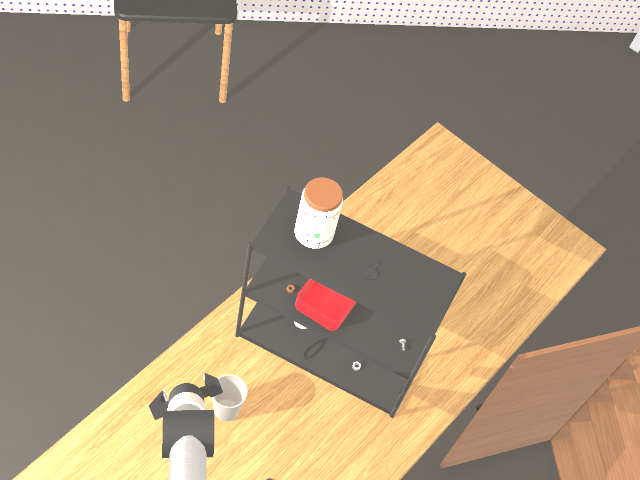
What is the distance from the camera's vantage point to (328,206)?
1.902 m

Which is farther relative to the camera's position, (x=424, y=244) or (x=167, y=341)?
(x=167, y=341)

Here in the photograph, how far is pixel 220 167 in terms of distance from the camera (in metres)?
3.567

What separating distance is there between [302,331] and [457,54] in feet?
6.944

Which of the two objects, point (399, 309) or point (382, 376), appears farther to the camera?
point (382, 376)

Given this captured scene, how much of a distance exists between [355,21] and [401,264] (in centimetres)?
229.8

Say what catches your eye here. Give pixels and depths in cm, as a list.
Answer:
- jar (318,212): 191.1 cm

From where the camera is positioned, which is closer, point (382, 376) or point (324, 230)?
point (324, 230)

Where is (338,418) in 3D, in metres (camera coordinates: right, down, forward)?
(0.045, 0.436, 2.273)

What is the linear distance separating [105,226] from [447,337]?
1461 mm

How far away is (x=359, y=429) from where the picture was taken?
226.5 centimetres

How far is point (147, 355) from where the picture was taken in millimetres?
3096

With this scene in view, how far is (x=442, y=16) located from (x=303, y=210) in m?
2.447

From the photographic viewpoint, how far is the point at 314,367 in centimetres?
232.0

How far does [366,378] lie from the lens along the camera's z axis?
2.324 meters

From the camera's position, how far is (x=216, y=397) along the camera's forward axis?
2218 mm

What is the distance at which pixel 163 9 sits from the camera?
131.58 inches

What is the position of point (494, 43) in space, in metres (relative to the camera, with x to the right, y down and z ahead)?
(0.780, -0.878, 4.164)
